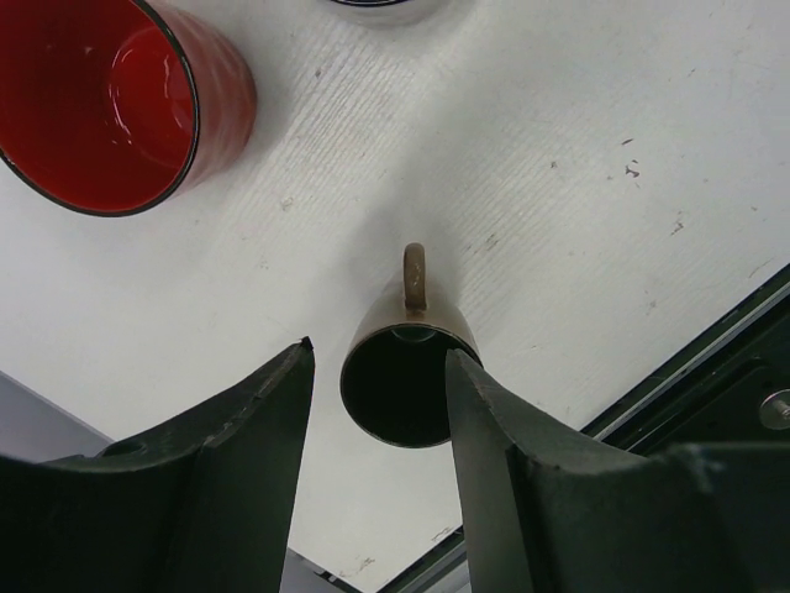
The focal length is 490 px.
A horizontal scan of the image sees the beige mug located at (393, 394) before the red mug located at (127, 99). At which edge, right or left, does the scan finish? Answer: left
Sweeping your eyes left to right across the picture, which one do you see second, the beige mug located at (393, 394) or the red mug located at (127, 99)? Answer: the beige mug
